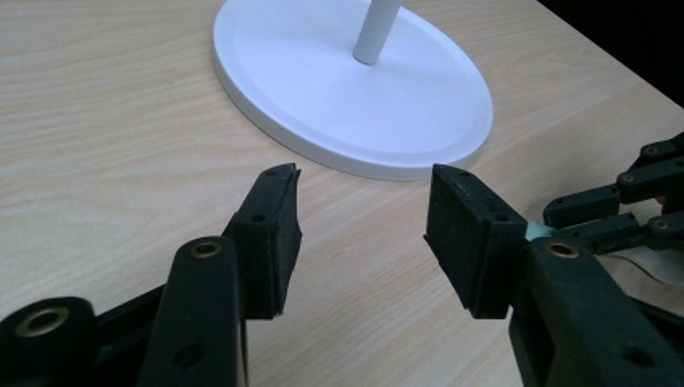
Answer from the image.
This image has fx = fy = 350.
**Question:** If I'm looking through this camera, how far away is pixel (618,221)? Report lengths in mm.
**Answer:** 182 mm

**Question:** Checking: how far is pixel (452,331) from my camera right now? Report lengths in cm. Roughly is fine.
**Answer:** 16 cm

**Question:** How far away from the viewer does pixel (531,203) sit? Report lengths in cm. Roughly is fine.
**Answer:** 23 cm

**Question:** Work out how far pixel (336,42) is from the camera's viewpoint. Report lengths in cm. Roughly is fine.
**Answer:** 26 cm

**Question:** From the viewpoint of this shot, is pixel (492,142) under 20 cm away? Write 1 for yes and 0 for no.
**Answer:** 0

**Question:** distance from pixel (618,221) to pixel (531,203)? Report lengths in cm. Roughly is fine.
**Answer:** 5 cm

